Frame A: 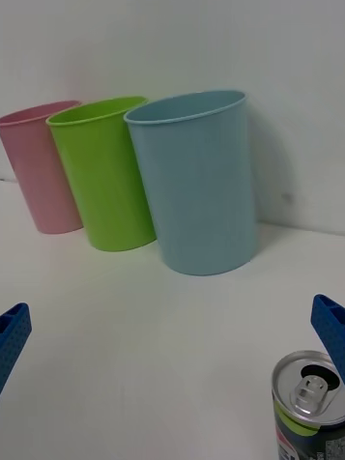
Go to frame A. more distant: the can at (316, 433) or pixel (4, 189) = pixel (4, 189)
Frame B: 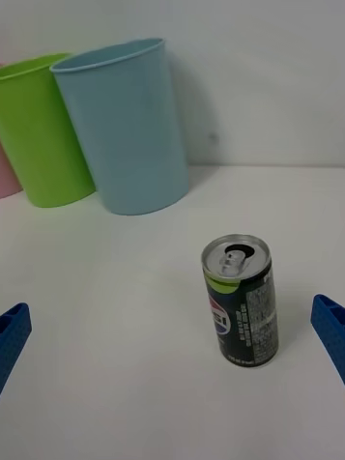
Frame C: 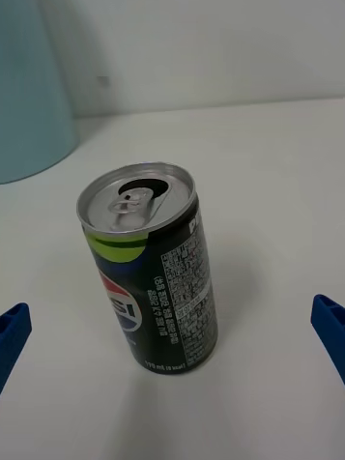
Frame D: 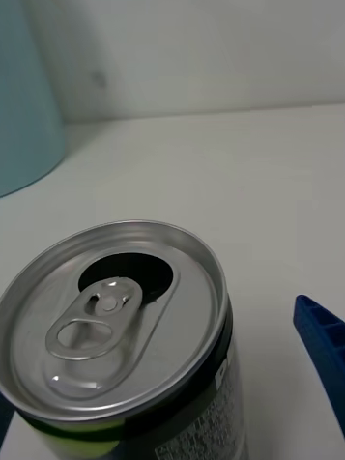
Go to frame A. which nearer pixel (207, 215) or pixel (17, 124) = pixel (207, 215)
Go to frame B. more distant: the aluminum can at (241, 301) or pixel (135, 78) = pixel (135, 78)
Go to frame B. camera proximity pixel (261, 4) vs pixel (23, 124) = pixel (261, 4)
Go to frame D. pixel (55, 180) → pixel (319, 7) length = 29 cm
